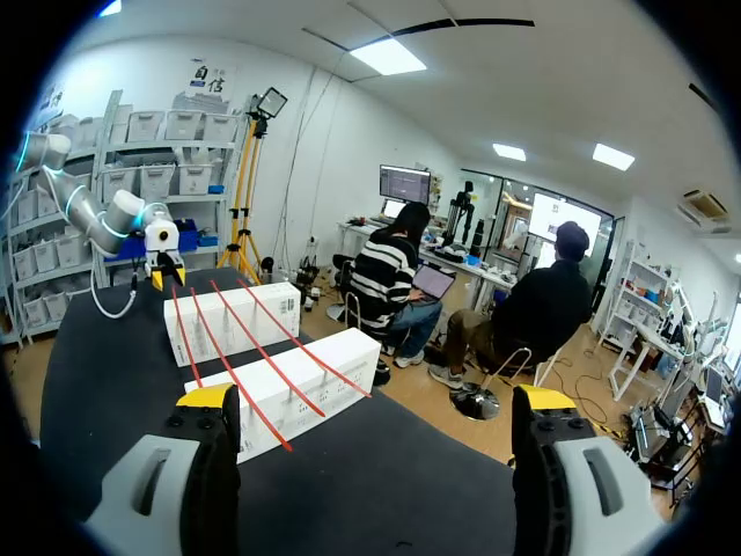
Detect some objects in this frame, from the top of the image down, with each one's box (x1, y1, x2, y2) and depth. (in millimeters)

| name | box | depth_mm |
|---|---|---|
| white storage bin | [204, 114, 237, 142] | 1295 |
| computer monitor | [380, 164, 431, 205] | 2381 |
| white storage bin | [179, 164, 212, 195] | 1320 |
| white desk | [338, 222, 515, 310] | 1621 |
| white box | [163, 283, 300, 366] | 453 |
| white box | [203, 328, 381, 463] | 330 |

